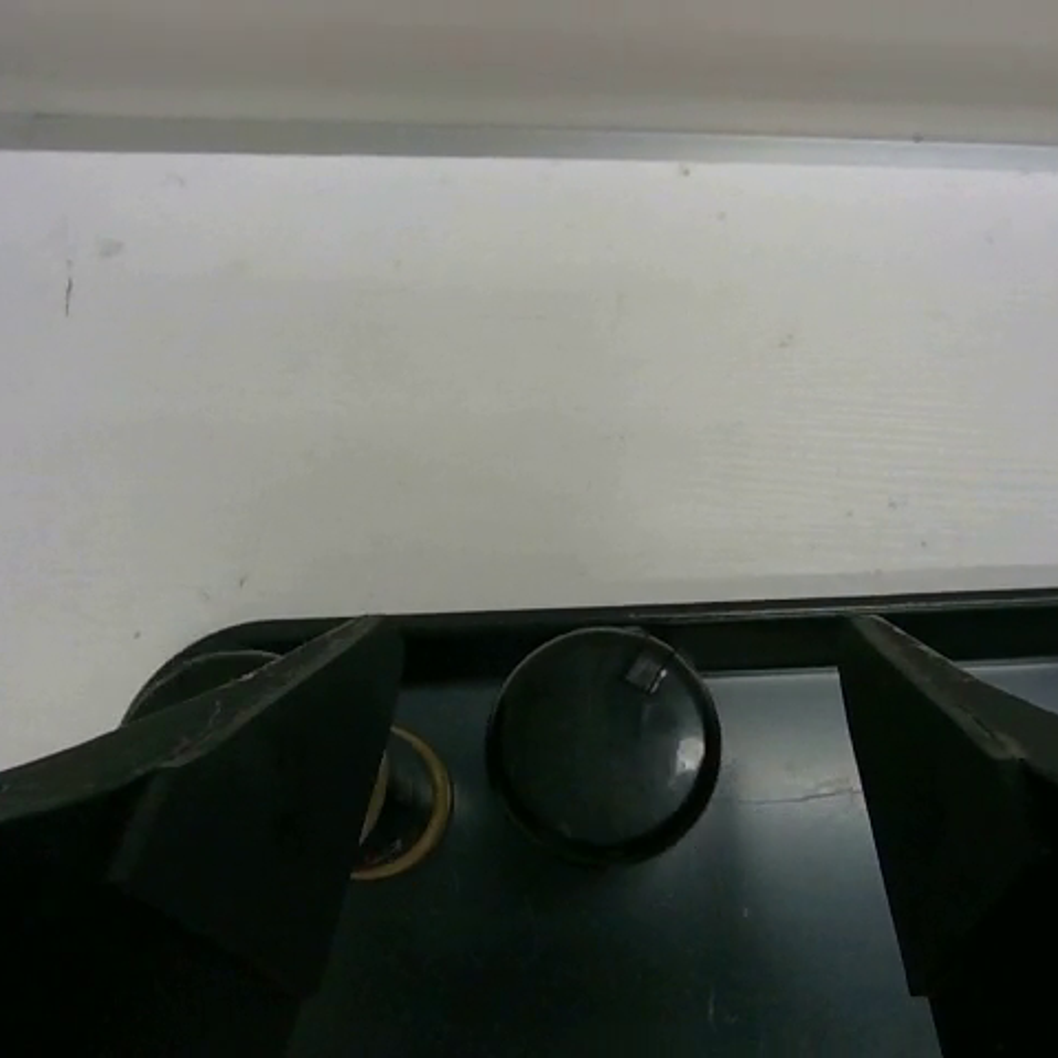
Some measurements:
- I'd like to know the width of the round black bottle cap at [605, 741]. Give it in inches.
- ~1.6 inches
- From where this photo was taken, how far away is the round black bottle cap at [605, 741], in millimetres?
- ~148 millimetres
